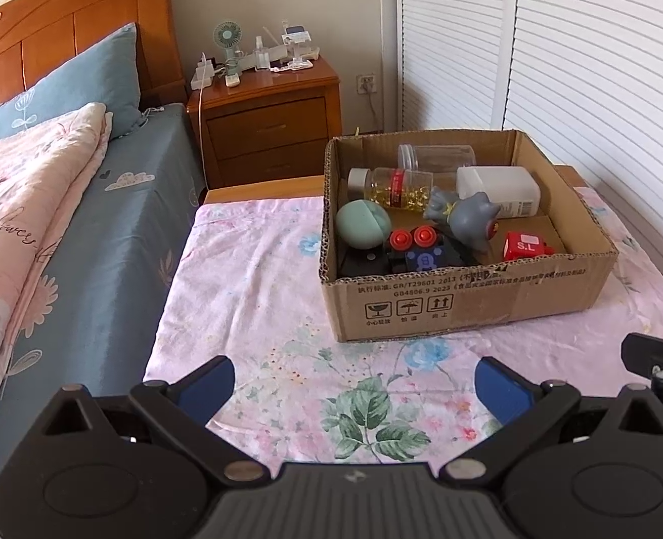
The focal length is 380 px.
What's the 3D distance the point at (139, 361) to the point at (310, 131)? A rough figure will do.
892 mm
What's the distance between the point at (227, 136) and the point at (318, 234)? A rough figure will do.
830 mm
Give me the range from the camera to the point at (133, 12). A rough figure will do.
905 mm
Identify whichever of the point at (390, 112) and the point at (310, 131) lies farther from the camera.
The point at (390, 112)
Now determine: the point at (354, 126) or the point at (318, 234), which is farther from the camera?
The point at (354, 126)
Is the point at (139, 361) further back in the scene than the point at (227, 136)?
No
Checking: how far is the point at (390, 112) from the point at (354, 126)? A rough figure will do.
171 mm
